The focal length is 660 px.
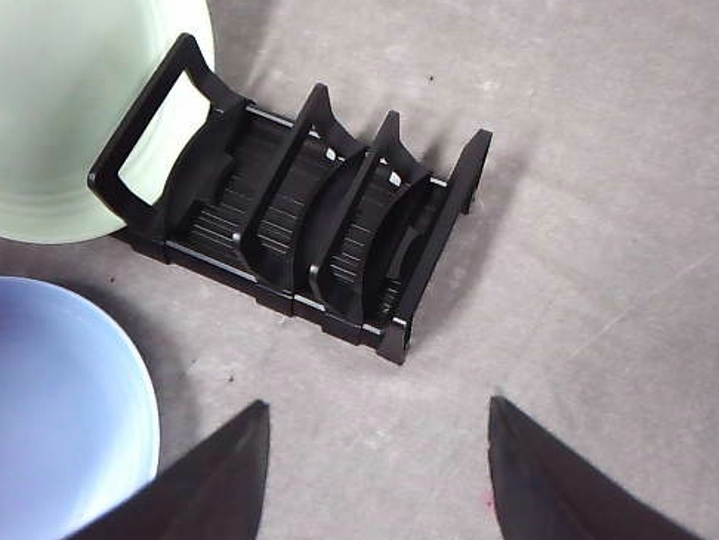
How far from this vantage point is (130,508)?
85mm

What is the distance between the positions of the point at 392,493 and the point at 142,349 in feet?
0.538

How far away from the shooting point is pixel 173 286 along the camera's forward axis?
404 millimetres

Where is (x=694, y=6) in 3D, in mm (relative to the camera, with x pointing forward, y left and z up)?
(461, -234, 185)

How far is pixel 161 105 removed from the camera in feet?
1.340

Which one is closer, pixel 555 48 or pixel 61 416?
pixel 61 416

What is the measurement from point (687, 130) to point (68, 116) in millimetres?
376

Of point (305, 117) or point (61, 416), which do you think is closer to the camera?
point (305, 117)

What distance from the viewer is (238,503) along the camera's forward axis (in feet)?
0.336

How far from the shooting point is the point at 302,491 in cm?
36.0

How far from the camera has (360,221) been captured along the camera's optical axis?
1.276 feet

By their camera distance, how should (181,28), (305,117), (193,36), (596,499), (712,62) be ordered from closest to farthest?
(596,499), (305,117), (193,36), (181,28), (712,62)

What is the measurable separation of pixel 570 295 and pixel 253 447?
318 mm

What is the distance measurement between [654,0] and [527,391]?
0.296 meters

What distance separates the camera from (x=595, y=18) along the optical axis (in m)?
0.461

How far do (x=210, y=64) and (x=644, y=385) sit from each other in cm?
31.6

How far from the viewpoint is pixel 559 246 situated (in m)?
0.403

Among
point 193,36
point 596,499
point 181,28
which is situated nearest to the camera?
point 596,499

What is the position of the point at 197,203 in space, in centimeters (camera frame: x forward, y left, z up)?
(39.8, 9.6, 4.0)

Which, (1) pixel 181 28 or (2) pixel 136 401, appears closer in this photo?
(2) pixel 136 401

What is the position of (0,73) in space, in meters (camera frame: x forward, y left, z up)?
(0.338, 0.179, 0.098)

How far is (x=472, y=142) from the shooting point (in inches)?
13.59

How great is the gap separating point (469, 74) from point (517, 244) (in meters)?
0.127
